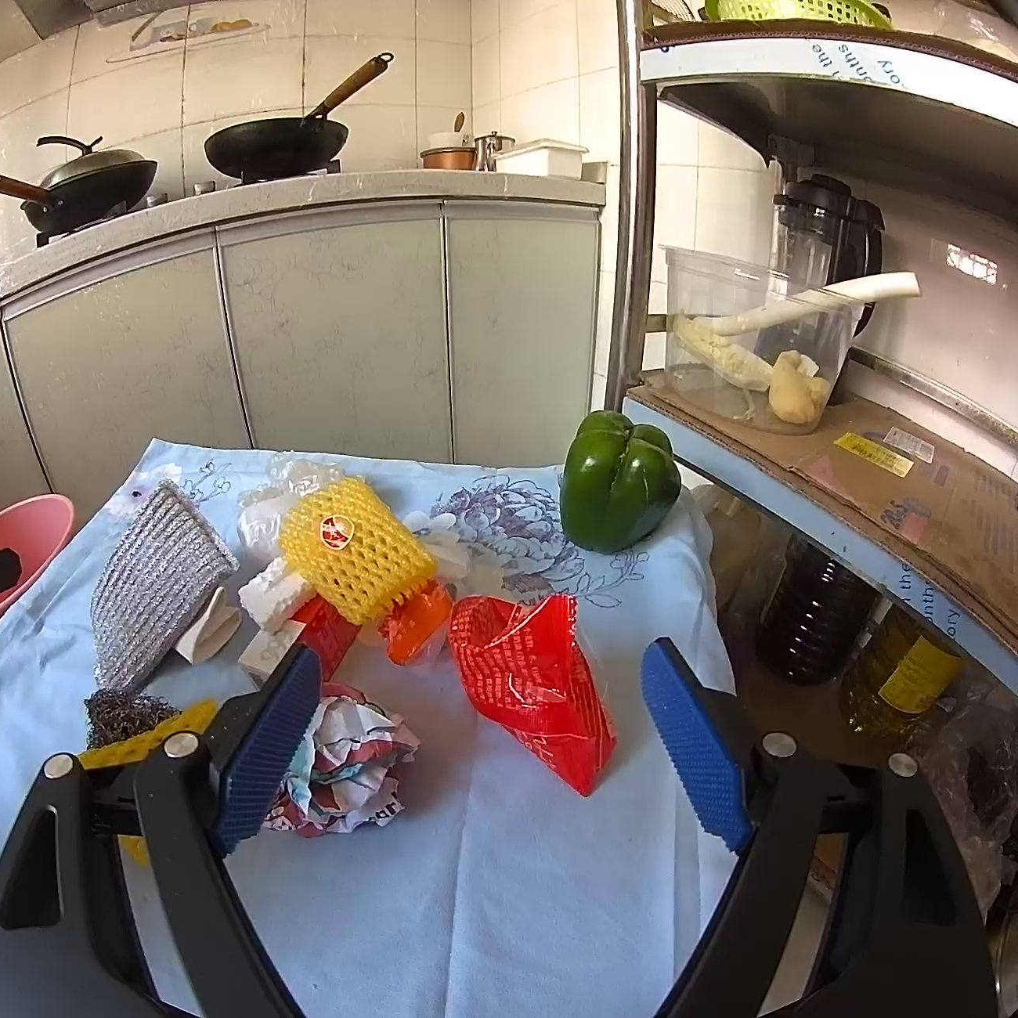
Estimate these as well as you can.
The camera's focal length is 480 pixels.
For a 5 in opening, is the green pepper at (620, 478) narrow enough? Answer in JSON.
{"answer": true}
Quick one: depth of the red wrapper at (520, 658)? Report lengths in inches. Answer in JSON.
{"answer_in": 7.1}
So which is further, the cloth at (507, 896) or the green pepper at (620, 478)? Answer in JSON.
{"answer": "green pepper"}
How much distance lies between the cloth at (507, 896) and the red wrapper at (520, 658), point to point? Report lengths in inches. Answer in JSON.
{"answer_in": 3.9}
